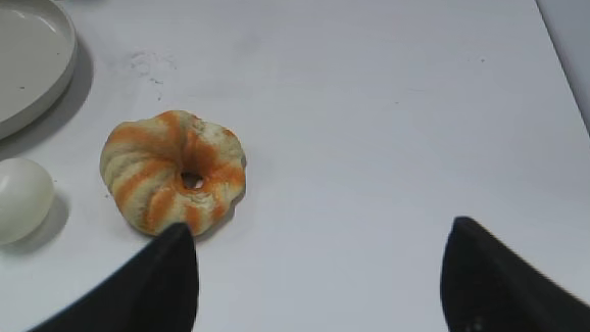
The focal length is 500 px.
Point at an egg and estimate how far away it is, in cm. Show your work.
Pixel: (22, 200)
Endpoints: (27, 159), (27, 234)
Size in pixels = 234 − 159 = 75 px
Physical size ≈ 5.3 cm
Distance from the camera = focal length × physical size ÷ size in pixels = 500 × 5.3 ÷ 75 = 35.3 cm
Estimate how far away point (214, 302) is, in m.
0.348
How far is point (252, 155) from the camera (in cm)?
42.7
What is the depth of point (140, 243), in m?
0.370
